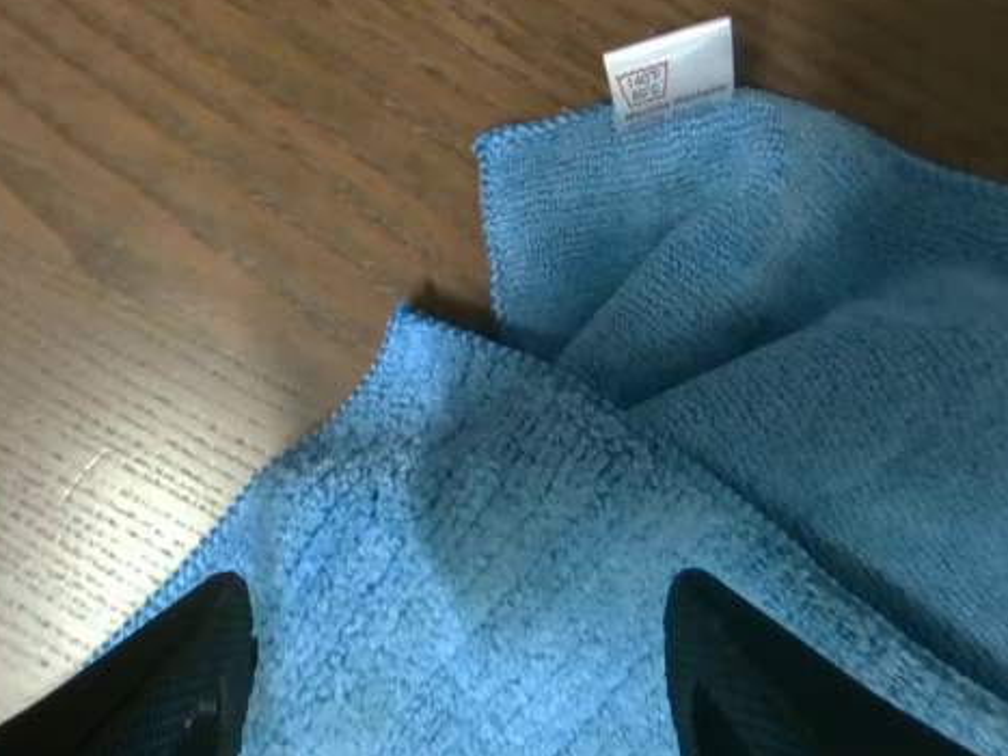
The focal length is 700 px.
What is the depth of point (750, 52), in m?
0.152
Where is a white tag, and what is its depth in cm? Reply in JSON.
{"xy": [674, 70], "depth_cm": 14.5}
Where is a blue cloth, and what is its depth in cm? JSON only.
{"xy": [804, 402], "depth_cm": 13.3}
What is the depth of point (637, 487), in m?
0.131
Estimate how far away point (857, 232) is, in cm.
14.4
